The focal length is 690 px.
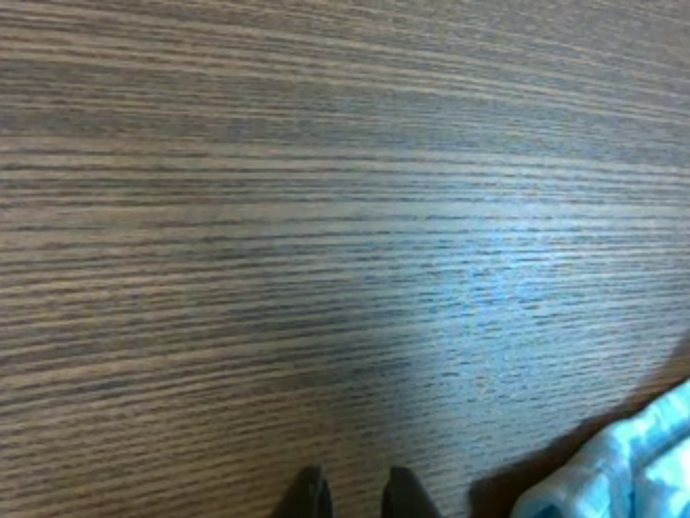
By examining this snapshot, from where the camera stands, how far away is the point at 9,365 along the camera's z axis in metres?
0.125

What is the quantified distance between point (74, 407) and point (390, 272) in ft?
0.244

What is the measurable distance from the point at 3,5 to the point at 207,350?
0.246ft

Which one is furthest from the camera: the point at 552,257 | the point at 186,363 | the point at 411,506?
the point at 552,257

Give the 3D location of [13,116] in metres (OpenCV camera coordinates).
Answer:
(-0.060, -0.026, 0.125)

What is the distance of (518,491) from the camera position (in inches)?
7.17

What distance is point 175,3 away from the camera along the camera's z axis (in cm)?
13.9

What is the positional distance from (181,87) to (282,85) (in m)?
0.022

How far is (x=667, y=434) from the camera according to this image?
0.198 m

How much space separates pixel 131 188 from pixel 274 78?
39 millimetres

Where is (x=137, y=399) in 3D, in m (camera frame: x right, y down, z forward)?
(-0.041, 0.027, 0.135)

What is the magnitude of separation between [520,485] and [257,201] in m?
0.105

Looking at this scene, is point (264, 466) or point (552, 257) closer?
point (264, 466)

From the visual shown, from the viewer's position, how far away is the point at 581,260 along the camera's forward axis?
0.635 ft

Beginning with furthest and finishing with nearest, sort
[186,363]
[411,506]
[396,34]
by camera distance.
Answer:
[396,34] → [186,363] → [411,506]

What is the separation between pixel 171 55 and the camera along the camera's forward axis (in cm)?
13.9

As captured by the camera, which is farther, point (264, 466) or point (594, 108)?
point (594, 108)

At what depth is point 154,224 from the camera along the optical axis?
0.449 ft

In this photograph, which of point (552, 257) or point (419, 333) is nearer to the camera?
point (419, 333)

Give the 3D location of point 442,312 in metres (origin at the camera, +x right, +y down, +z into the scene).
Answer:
(0.024, 0.013, 0.170)

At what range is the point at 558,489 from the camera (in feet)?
0.562

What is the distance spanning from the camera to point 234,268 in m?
0.145

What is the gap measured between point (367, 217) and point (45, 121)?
70 mm
